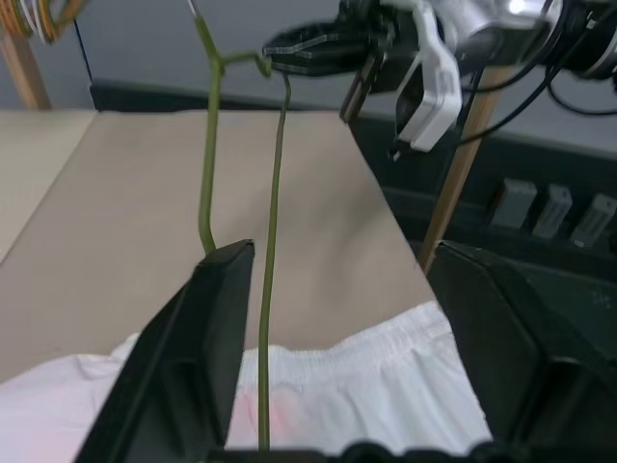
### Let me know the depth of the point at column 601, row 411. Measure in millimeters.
60 millimeters

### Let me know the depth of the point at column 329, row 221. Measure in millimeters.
418 millimeters

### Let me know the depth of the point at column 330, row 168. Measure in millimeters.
508 millimeters

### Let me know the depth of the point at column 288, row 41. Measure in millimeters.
251 millimeters

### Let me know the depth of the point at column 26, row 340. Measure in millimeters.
277 millimeters

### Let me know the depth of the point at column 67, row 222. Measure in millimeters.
387 millimeters

